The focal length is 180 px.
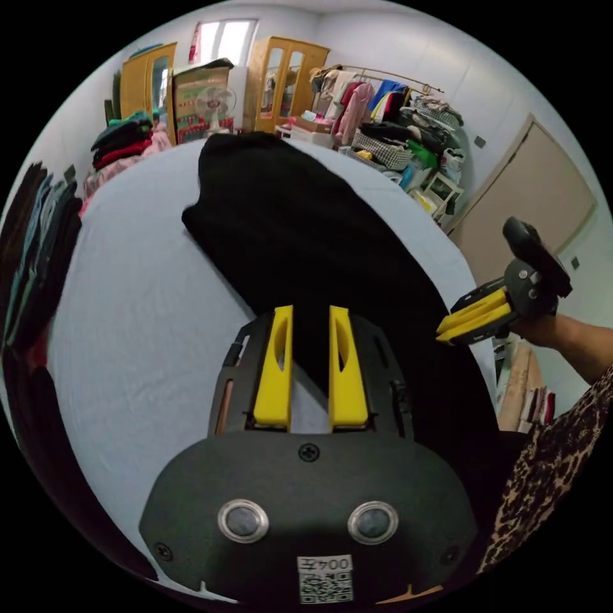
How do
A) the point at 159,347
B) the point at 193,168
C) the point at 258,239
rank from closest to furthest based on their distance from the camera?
1. the point at 159,347
2. the point at 258,239
3. the point at 193,168

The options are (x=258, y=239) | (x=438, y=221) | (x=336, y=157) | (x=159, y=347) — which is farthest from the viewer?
(x=438, y=221)

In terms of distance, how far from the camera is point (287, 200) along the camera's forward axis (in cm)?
27.7

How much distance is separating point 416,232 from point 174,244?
0.486m

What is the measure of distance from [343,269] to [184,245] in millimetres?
235

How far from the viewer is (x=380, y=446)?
46 millimetres

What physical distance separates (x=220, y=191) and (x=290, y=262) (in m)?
0.214

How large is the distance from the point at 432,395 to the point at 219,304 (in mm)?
306

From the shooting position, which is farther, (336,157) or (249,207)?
(336,157)

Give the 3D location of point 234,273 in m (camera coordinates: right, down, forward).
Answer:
(-0.093, -0.049, 0.210)

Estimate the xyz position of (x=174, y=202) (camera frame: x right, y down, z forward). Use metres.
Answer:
(-0.266, -0.218, 0.255)

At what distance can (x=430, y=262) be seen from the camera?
1.065 feet

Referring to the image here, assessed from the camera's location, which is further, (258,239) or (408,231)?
(408,231)

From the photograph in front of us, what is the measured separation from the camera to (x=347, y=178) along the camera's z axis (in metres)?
0.389

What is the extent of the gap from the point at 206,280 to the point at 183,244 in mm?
85

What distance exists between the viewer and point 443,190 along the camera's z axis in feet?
3.814

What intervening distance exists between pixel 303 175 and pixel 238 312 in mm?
337

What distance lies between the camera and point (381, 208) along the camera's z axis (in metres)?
0.357

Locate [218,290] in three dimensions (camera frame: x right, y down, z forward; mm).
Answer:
(-112, -28, 205)

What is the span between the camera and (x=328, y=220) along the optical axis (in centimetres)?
27.7

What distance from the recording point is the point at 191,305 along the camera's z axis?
18.8cm

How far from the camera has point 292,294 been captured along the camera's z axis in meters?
0.210

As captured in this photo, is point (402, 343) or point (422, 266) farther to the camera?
point (422, 266)
